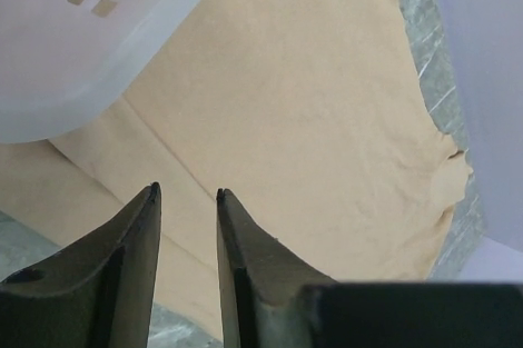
<question>Operator question: is the tan cloth located at (279, 98) to the gripper's left in this view? Reply YES or NO.</question>
<answer>NO.</answer>
<question>how far r the fingers from the white basket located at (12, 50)</question>
<answer>7.2 cm.</answer>
<question>How much more forward travel do the fingers need to be level with the tan cloth located at (279, 98)?</question>
<answer>15.9 cm.</answer>
